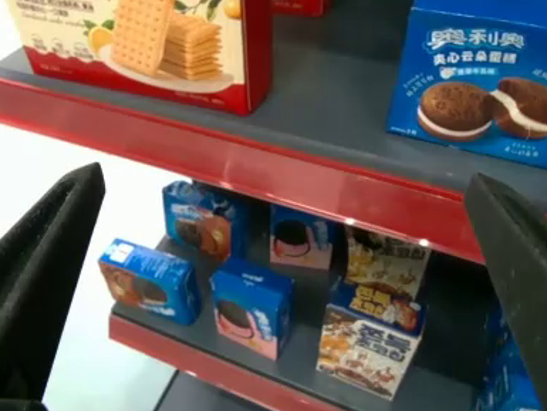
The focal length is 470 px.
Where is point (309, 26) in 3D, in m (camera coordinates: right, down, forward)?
(0.034, -0.173, 0.455)

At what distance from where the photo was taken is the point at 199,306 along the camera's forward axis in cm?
69.6

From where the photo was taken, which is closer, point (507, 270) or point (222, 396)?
point (507, 270)

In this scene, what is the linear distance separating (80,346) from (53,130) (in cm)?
90.1

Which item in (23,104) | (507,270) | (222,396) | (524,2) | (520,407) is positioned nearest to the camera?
(507,270)

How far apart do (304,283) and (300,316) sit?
0.056 metres

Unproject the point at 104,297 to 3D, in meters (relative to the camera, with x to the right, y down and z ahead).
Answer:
(-0.457, 0.249, 1.233)

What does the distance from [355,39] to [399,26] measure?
0.052 m

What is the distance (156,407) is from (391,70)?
0.848 meters

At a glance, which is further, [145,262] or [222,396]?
[222,396]

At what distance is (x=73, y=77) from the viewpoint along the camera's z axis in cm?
38.2

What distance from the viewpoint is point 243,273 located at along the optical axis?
587 mm

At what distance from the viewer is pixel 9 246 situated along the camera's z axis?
9.2 centimetres

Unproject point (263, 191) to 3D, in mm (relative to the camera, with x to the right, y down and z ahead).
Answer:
(-8, -11, 349)

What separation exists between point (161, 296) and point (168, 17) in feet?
1.429

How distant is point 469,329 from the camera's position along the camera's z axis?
687mm

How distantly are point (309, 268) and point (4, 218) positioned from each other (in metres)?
1.114

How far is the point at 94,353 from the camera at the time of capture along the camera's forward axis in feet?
3.702

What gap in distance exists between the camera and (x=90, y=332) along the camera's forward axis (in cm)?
116.8

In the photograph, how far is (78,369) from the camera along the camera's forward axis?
110.1 centimetres

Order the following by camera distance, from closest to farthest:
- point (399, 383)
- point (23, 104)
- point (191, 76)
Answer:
point (191, 76) < point (23, 104) < point (399, 383)

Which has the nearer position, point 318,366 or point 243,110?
point 243,110

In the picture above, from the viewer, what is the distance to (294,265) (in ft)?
2.462
